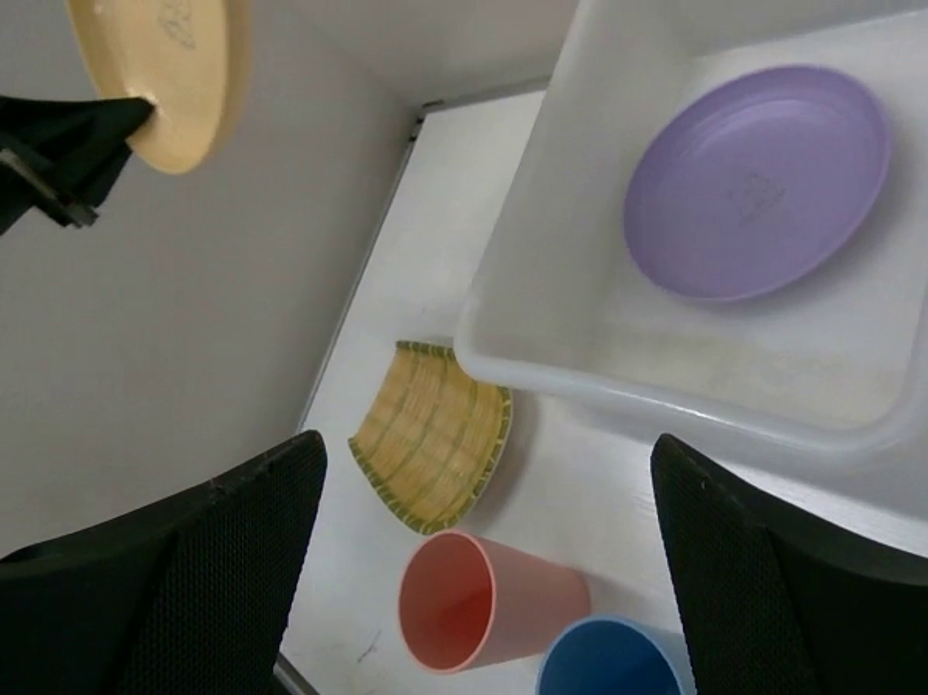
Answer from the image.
Out of reach or not: with a 30 cm straight-line reach from the fingertips, is the orange-yellow plate at (174,53) out of reach?
[A] Yes
[B] No
-> [A] Yes
gripper left or right of the red cup at (522,590)?
[A] right
[B] left
-> [B] left
For reaching the orange-yellow plate at (174,53), does the red cup at (522,590) go up or down in the picture?
[A] down
[B] up
-> [B] up
gripper moves left: farther from the round lilac plate at (764,177)?
[A] Yes
[B] No
-> [A] Yes
Is the round lilac plate at (764,177) on the right-hand or left-hand side of the blue cup at (615,678) in this picture?
[A] right
[B] left
-> [A] right
